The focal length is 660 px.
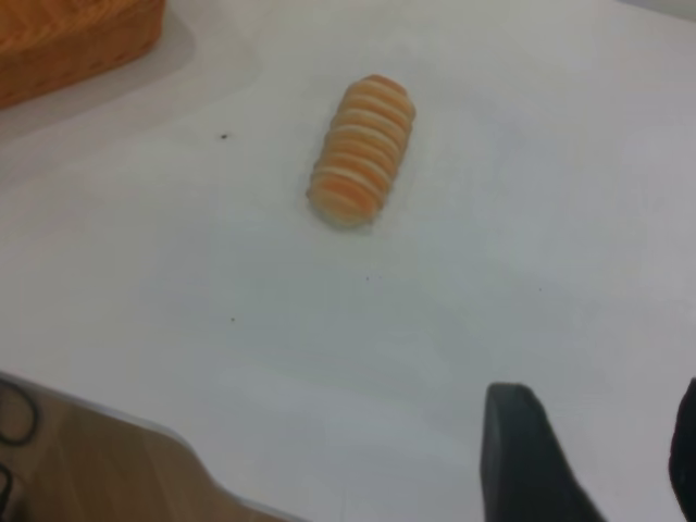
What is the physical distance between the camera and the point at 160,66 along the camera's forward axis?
1.933ft

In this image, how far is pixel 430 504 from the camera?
411 mm

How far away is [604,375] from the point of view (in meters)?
0.47

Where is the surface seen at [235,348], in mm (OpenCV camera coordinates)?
(-74, 56, 455)

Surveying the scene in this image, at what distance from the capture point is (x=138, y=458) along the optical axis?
0.41 meters

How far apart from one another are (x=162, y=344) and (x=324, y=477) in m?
0.14

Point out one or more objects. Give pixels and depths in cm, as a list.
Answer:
- bread (361,152): 50.1 cm
- wooden floor (88,469): 125.6 cm
- basket (65,45): 50.7 cm

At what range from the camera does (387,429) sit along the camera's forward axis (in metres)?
0.43

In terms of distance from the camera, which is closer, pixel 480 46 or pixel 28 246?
pixel 28 246

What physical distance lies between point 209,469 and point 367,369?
0.397 ft

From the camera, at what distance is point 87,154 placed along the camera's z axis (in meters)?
0.53

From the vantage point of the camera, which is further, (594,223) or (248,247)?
(594,223)

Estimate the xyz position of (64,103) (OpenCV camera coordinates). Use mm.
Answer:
(-232, -136, 558)

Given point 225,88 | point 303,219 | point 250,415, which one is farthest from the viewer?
point 225,88

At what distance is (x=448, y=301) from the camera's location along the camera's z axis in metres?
0.49

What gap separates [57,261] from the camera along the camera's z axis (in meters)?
0.48

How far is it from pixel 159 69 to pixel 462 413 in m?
0.39

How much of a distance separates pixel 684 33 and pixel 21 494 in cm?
127.0
